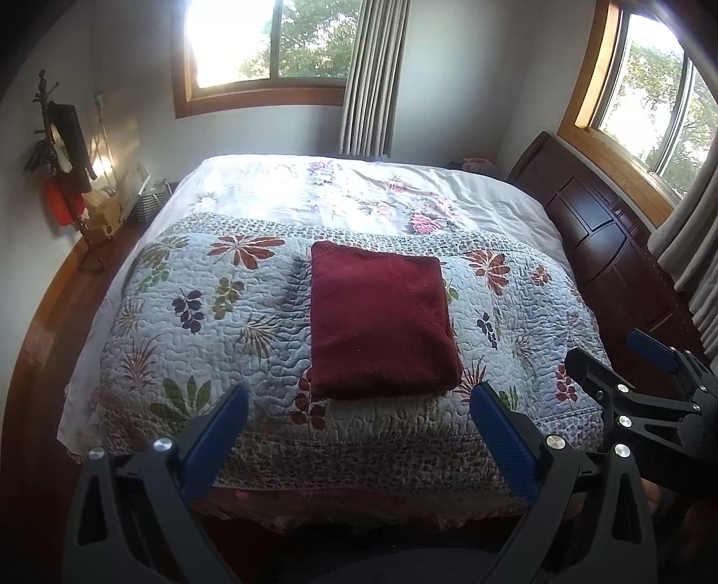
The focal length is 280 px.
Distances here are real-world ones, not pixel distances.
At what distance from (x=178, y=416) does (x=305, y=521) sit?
1.555 feet

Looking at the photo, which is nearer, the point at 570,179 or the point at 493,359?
the point at 493,359

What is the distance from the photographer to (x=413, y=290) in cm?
47.2

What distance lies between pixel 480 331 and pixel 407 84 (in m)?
1.862

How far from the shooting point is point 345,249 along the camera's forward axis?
21.70 inches

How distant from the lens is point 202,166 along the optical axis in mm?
1258

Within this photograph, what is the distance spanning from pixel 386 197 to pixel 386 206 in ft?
0.249

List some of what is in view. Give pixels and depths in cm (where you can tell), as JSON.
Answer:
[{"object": "grey curtain", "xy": [373, 77], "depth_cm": 137.0}, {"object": "dark wooden headboard", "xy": [597, 225]}, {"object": "bed", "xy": [494, 198], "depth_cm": 118.5}, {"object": "coat stand", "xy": [59, 148]}, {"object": "dark red garment", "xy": [382, 324], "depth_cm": 43.1}, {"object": "flowered quilt", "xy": [180, 315], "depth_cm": 44.6}]

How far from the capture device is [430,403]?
16.90 inches

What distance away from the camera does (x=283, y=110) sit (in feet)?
5.414

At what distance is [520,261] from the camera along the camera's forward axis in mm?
712

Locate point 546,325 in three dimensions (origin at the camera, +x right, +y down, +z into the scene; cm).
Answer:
(50.3, 5.2, 61.7)

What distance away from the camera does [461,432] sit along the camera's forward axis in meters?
0.430

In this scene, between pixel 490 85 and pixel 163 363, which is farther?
pixel 490 85

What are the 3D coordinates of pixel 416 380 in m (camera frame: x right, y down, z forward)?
(0.087, 0.113, 0.402)

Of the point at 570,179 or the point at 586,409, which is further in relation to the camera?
the point at 570,179

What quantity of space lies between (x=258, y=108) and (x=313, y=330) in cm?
206.3

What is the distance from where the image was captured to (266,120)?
66.70 inches
